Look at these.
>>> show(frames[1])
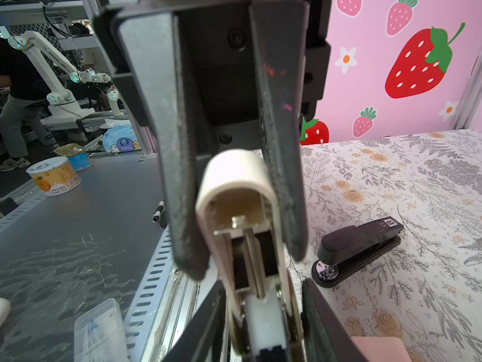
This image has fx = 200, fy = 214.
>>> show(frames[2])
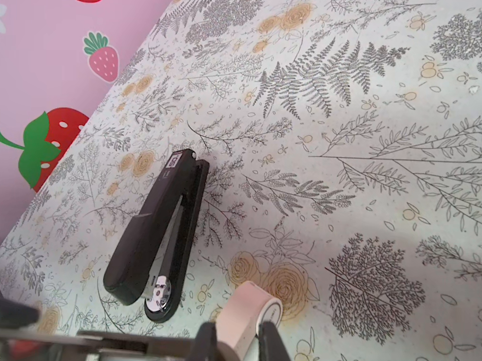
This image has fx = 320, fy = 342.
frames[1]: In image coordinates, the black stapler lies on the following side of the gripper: right.
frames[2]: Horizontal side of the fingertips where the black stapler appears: left
